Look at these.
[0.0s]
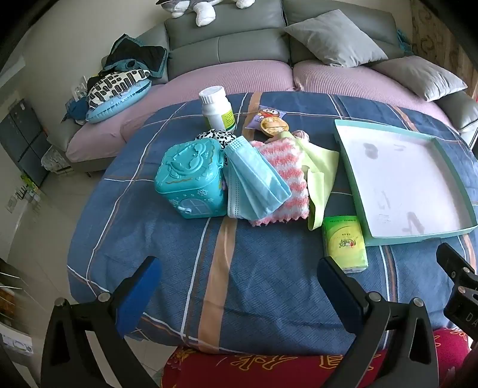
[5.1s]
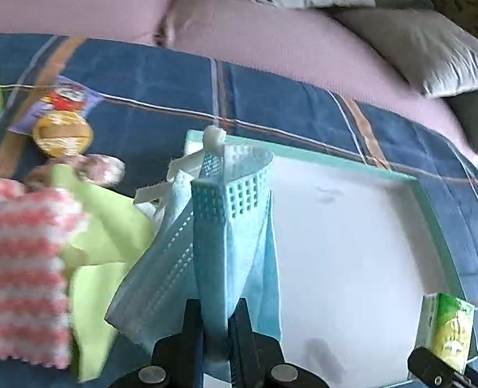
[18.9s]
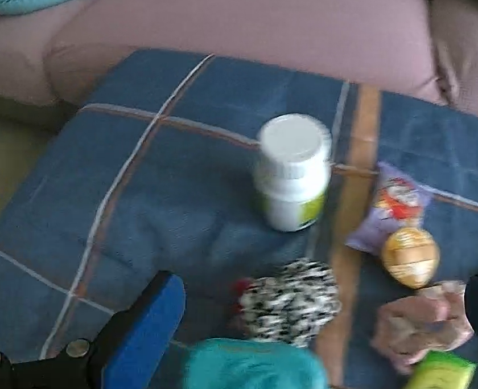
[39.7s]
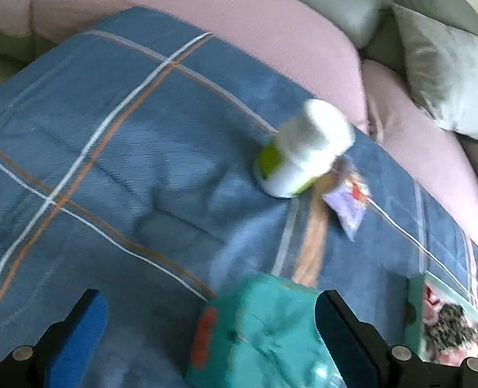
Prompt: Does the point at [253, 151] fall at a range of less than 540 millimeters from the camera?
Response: Yes.

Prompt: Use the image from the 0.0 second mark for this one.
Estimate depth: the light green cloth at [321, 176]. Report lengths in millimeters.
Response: 221 millimeters.

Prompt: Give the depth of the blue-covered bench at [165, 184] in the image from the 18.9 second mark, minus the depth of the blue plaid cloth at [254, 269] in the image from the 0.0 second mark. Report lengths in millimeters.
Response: 146 millimeters.

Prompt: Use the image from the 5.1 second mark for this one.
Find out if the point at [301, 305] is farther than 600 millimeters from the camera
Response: No.

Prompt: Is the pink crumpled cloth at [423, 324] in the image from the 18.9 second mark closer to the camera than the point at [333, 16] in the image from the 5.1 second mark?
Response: Yes.

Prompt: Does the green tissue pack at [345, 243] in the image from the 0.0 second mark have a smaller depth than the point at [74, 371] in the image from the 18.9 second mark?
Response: No.

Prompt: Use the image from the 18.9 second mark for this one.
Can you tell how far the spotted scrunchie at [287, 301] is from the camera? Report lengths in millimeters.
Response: 225 millimeters.

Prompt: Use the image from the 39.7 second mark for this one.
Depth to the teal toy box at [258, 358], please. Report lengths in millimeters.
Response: 131 millimeters.

